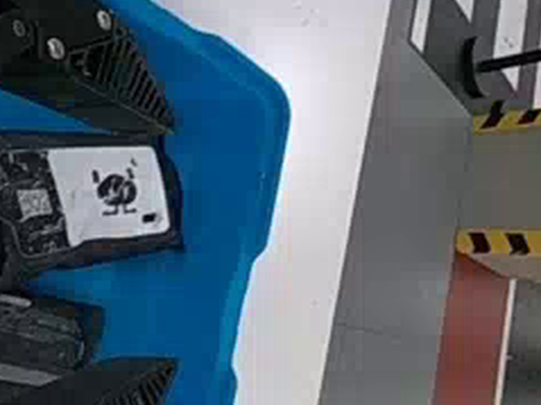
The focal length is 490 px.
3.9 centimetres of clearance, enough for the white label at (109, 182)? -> No
